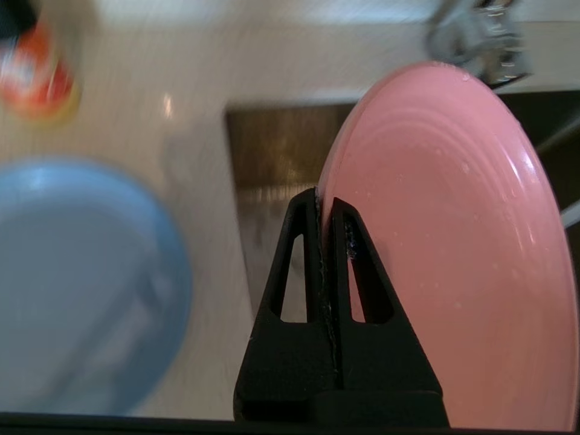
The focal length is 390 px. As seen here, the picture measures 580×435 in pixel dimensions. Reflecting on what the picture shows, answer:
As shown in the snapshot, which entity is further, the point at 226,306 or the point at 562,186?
the point at 562,186

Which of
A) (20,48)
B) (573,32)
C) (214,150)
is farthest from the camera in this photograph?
(573,32)

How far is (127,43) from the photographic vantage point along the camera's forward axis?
0.35m

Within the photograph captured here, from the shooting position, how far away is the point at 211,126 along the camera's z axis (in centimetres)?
34.1

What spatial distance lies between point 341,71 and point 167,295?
0.26 metres

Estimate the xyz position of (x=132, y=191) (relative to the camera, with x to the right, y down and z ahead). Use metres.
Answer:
(-0.124, -0.021, 0.307)

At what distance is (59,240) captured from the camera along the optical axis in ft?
0.96

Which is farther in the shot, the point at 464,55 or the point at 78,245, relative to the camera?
the point at 464,55

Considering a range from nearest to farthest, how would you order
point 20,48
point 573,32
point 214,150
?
point 20,48 < point 214,150 < point 573,32

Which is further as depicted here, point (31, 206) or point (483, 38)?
point (483, 38)

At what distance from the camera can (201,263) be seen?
0.31 metres

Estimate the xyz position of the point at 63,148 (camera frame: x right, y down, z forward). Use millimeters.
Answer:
(-180, -55, 309)

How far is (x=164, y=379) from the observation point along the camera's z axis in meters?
0.29

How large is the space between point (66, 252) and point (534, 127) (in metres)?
0.58

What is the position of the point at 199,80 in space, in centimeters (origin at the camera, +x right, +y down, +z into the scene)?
(-8.1, -12.3, 35.1)

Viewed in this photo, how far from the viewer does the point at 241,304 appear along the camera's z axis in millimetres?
307

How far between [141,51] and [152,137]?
86 mm

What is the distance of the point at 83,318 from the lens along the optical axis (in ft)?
0.92

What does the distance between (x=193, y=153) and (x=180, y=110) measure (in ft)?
0.14

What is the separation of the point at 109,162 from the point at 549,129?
57.9cm

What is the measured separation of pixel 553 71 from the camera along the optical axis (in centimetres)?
44.5

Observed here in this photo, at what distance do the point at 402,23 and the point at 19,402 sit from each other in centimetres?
47.3

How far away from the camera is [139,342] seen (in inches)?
11.32
